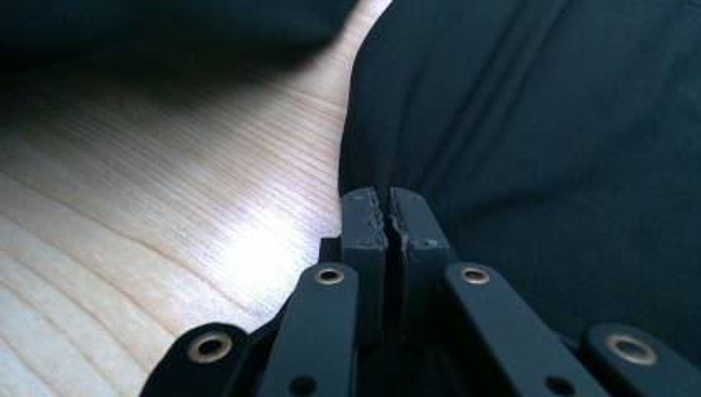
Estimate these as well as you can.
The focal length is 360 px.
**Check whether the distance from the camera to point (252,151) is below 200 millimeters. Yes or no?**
Yes

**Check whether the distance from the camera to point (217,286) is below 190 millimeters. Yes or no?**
Yes

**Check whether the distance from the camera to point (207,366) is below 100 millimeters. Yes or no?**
Yes

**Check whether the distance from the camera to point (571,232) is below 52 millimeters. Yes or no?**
No

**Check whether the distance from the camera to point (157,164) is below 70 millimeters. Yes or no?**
No

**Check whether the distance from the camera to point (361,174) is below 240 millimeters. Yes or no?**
Yes

